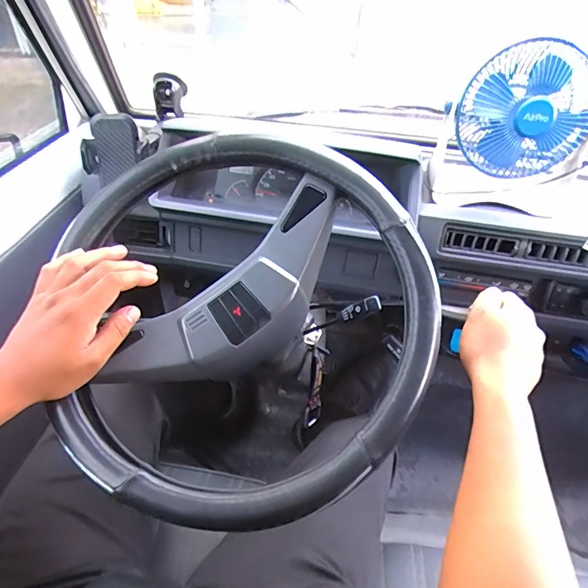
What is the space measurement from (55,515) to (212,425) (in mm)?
472

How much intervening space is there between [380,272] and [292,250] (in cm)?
25.5

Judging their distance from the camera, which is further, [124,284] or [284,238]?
[284,238]

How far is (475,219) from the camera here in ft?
1.906

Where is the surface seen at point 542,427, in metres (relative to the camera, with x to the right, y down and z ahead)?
(0.621, 0.334, 1.057)

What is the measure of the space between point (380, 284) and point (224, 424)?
500 millimetres

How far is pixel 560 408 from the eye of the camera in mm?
1075

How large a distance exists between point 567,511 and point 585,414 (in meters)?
0.247

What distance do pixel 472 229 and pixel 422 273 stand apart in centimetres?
21.5

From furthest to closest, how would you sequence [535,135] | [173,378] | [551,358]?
[551,358], [535,135], [173,378]

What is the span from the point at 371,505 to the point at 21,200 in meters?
0.646

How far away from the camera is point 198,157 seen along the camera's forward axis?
453mm

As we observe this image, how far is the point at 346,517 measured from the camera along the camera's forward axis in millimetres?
469

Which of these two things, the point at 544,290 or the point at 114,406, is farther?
the point at 544,290

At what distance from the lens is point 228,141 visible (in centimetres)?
45.1

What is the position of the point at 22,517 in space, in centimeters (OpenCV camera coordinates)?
(-28.4, 23.3, 44.2)

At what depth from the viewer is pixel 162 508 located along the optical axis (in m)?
0.368

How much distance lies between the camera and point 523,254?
57.5 cm

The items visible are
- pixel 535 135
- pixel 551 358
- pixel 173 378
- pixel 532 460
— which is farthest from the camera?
pixel 551 358

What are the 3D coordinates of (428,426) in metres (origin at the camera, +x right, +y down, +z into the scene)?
(0.312, 0.307, 0.984)

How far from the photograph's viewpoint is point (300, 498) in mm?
368

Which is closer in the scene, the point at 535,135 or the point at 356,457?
the point at 356,457

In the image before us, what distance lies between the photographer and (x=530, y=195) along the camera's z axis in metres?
0.590
